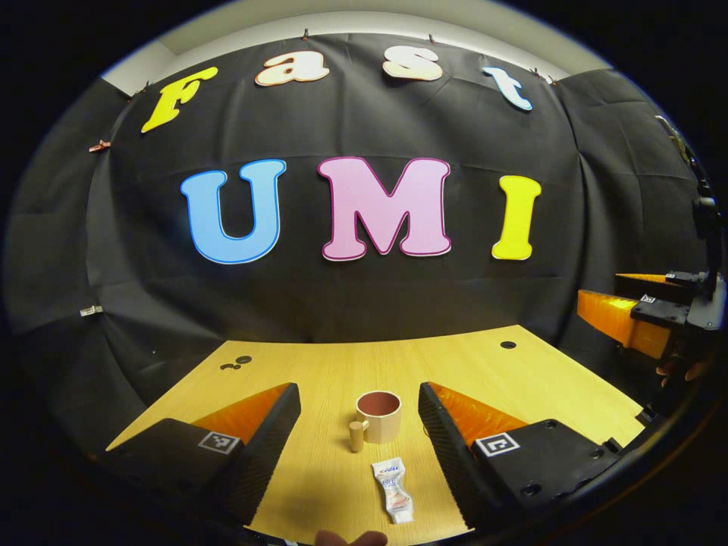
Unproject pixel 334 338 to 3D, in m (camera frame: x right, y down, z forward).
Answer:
(-0.094, 0.234, 0.735)

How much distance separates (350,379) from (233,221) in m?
0.581

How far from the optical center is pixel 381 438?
0.325 meters

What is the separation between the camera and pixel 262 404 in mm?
109

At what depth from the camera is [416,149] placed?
23.05 inches

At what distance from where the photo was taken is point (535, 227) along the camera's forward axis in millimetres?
631

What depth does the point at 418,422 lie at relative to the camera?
15.25 inches

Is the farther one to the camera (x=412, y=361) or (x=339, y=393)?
(x=412, y=361)

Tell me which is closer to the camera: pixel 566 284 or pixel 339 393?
pixel 339 393

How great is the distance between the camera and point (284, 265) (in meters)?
0.657

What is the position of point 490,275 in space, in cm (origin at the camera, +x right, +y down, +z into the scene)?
(38.8, 0.7, 67.6)

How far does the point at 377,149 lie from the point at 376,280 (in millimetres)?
412

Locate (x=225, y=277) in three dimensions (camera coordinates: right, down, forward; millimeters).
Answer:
(-420, 14, 654)

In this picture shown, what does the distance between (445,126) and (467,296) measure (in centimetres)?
59.5

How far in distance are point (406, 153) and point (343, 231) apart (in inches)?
11.95

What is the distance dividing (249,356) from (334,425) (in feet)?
1.318

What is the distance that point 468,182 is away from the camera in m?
0.599

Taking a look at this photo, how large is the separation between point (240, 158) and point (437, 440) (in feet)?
2.549

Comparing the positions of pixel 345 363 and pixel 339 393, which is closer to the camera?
pixel 339 393

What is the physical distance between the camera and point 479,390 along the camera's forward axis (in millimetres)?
460

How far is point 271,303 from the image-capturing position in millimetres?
693
